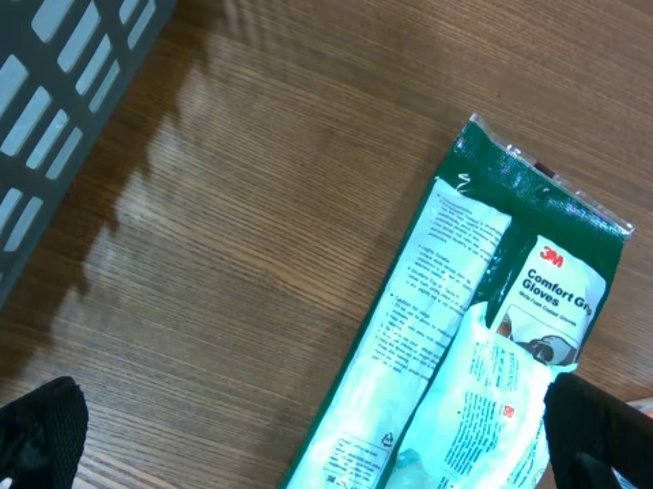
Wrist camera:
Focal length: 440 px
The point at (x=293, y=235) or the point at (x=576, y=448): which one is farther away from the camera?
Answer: the point at (x=293, y=235)
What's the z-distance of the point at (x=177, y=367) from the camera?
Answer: 24.6 centimeters
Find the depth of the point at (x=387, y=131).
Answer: 28.1 centimeters
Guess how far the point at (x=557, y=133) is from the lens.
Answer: 30.1 centimeters
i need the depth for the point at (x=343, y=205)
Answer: 27.1 centimeters
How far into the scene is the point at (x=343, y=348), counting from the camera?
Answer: 26.2 centimeters
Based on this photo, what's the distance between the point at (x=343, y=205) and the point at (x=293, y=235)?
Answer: 3.6 centimeters
